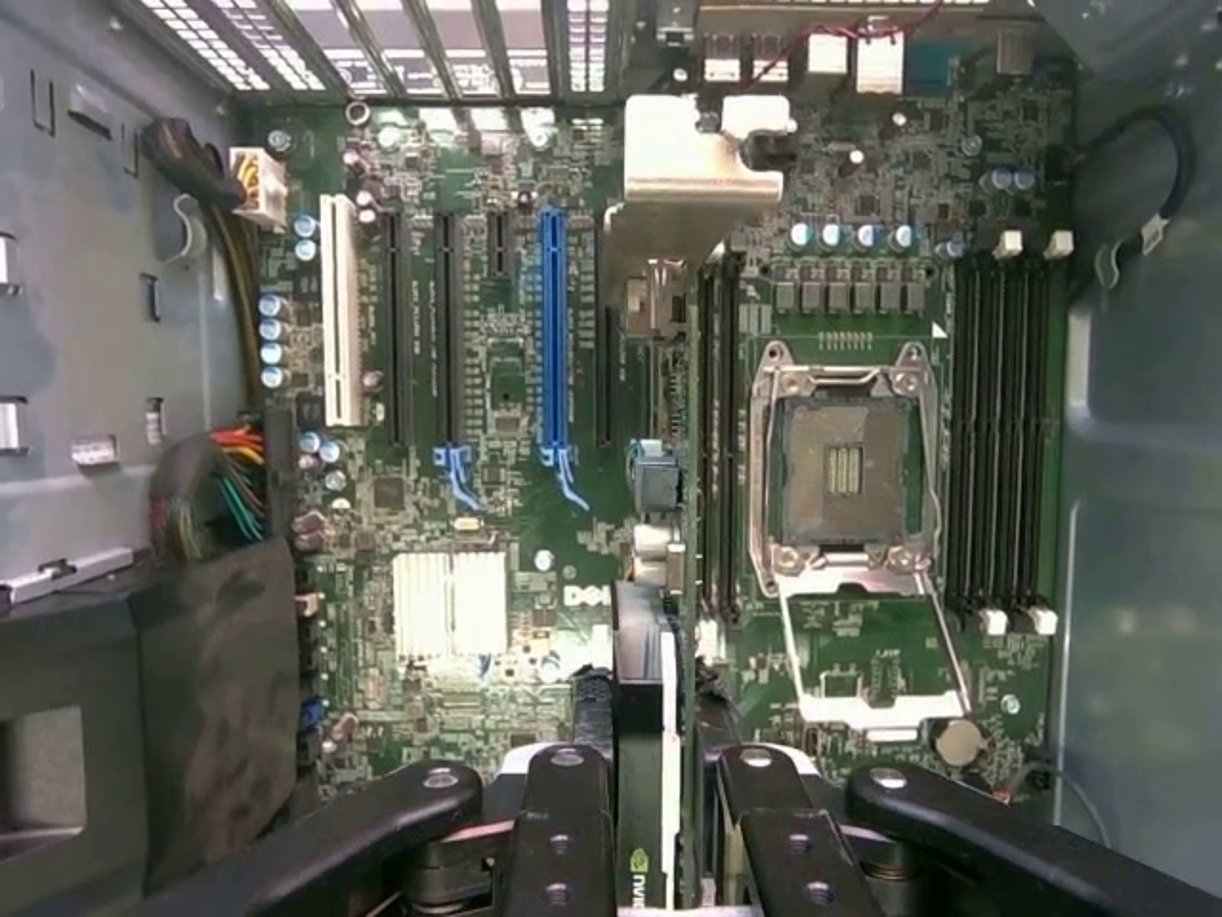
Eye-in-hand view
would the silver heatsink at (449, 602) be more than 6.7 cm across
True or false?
False.
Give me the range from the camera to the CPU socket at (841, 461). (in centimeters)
30.1 cm.
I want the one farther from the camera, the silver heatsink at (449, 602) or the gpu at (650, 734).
The silver heatsink.
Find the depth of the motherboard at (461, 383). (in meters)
0.296 m.
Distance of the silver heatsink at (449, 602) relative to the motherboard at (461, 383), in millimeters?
87 mm.
